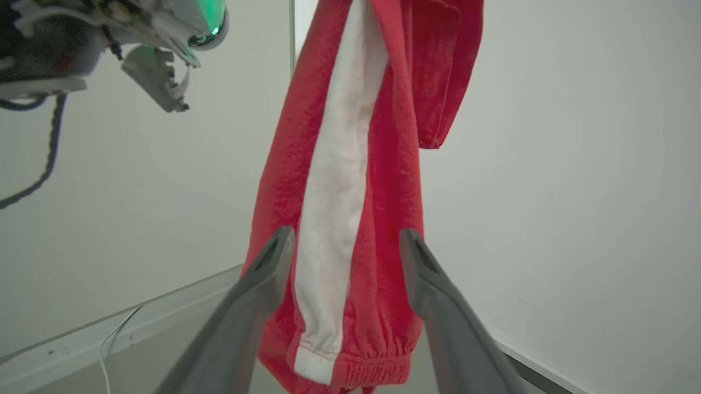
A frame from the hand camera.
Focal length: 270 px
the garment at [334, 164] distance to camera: 4.8in
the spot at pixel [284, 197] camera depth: 5.0in
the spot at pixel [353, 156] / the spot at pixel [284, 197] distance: 1.5in
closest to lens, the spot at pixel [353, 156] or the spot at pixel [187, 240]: the spot at pixel [353, 156]
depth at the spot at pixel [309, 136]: 5.0in
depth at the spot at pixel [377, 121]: 5.1in
